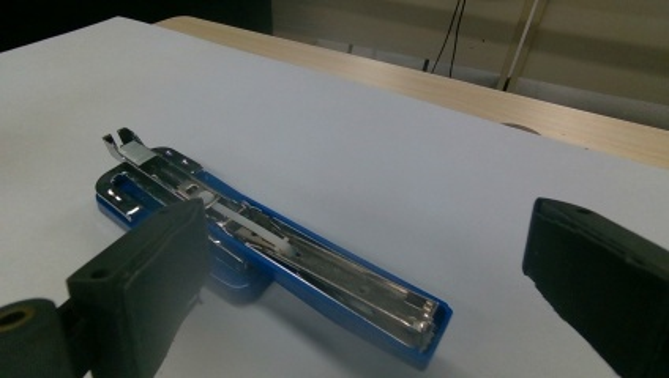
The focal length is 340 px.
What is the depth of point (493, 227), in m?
0.198
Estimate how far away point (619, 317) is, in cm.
6.5
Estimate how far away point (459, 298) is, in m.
0.167
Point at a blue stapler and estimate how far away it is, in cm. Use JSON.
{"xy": [265, 249], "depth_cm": 15.1}
